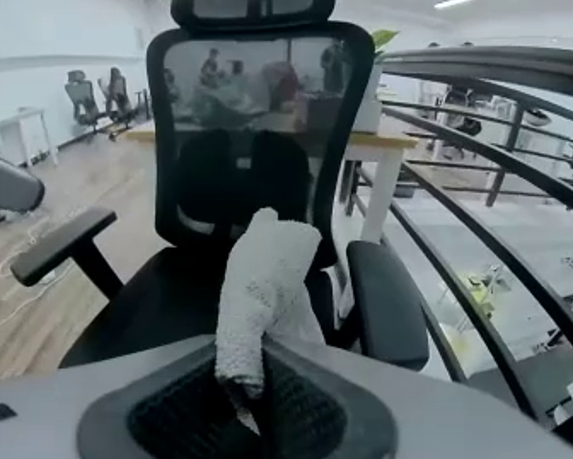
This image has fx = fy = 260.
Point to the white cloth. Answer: (266, 280)
